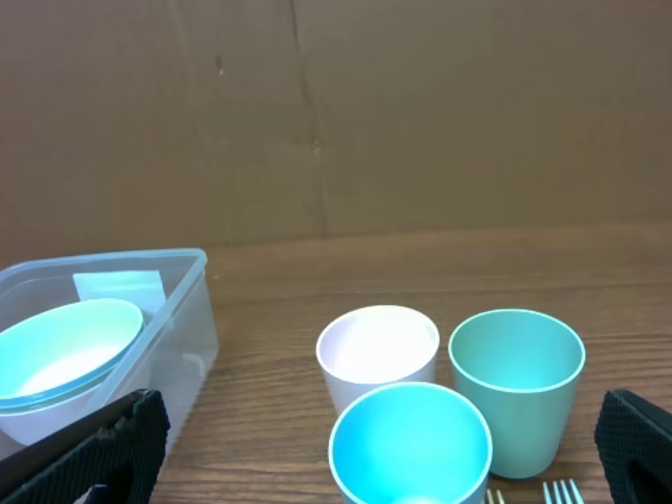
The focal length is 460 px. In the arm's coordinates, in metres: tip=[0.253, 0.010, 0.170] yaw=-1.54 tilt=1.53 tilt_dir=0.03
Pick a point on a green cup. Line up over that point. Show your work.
Green cup: at (514, 349)
Spot straight below the gripper: below the image
Offset right in the image ≈ 0.081 m
Offset up in the image ≈ 0.175 m
Image right, in the arm's axes = (cos(yaw), sin(yaw)) = (cos(-1.54), sin(-1.54)) = (0.031, -1.000)
Image up, in the arm's axes = (-sin(yaw), cos(yaw)) = (1.000, 0.031)
Move = offset right · image right + offset up · image up = 0.081 · (0.031, -1.000) + 0.175 · (1.000, 0.031) = (0.178, -0.076) m
New position = tip + move = (0.253, 0.010) + (0.178, -0.076) = (0.431, -0.066) m
Distance to move = √(0.178² + (-0.076)²) = 0.194 m
Lined up before moving (within 0.02 m)? 0.194 ≥ 0.02, so no
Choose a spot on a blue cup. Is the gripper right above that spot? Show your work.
Blue cup: at (412, 436)
Spot straight below the gripper: below the image
Offset right in the image ≈ 0.007 m
Offset up in the image ≈ 0.110 m
Image right, in the arm's axes = (cos(yaw), sin(yaw)) = (cos(-1.54), sin(-1.54)) = (0.031, -1.000)
Image up, in the arm's axes = (-sin(yaw), cos(yaw)) = (1.000, 0.031)
Move = offset right · image right + offset up · image up = 0.007 · (0.031, -1.000) + 0.110 · (1.000, 0.031) = (0.110, -0.004) m
New position = tip + move = (0.253, 0.010) + (0.110, -0.004) = (0.363, 0.006) m
Distance to move = √(0.110² + (-0.004)²) = 0.110 m
Lined up (within 0.02 m)? 0.110 ≥ 0.02, so no
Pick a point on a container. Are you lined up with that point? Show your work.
Container: at (147, 277)
Spot straight below the gripper: below the image
Offset right in the image ≈ -0.216 m
Offset up in the image ≈ 0.279 m
Image right, in the arm's axes = (cos(yaw), sin(yaw)) = (cos(-1.54), sin(-1.54)) = (0.031, -1.000)
Image up, in the arm's axes = (-sin(yaw), cos(yaw)) = (1.000, 0.031)
Move = offset right · image right + offset up · image up = -0.216 · (0.031, -1.000) + 0.279 · (1.000, 0.031) = (0.272, 0.225) m
New position = tip + move = (0.253, 0.010) + (0.272, 0.225) = (0.525, 0.235) m
Distance to move = √(0.272² + 0.225²) = 0.353 m
Lined up (within 0.02 m)? 0.353 ≥ 0.02, so no
